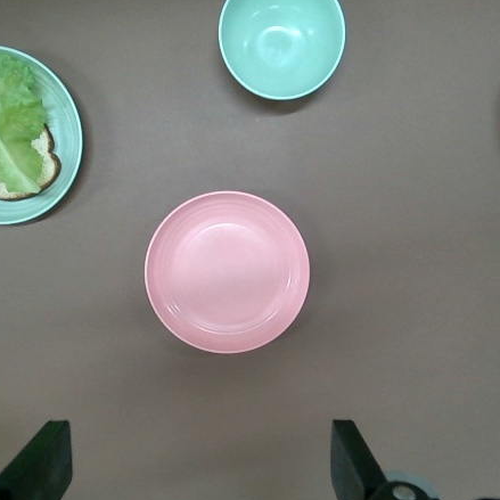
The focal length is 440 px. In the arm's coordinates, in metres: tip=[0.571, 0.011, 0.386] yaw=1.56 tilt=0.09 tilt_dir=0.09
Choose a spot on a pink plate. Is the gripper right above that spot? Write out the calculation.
Pink plate: at (228, 264)
Where the gripper would land: (219, 259)
Error right in the picture ≈ 0.011 m
Error up in the picture ≈ -0.007 m
Picture right, in the arm's axes = (cos(yaw), sin(yaw)) = (cos(1.56), sin(1.56)) = (0.011, 1.000)
Picture up, in the arm's axes = (-sin(yaw), cos(yaw)) = (-1.000, 0.011)
Move = error right × picture right + error up × picture up = 0.011 × (0.011, 1.000) + (-0.007) × (-1.000, 0.011) = (0.007, 0.011) m
Goal = tip + move = (0.571, 0.011) + (0.007, 0.011) = (0.578, 0.022) m
Distance to move = √(0.007² + 0.011²) = 0.013 m
Lined up (within 0.02 m)? 0.013 < 0.02, so yes
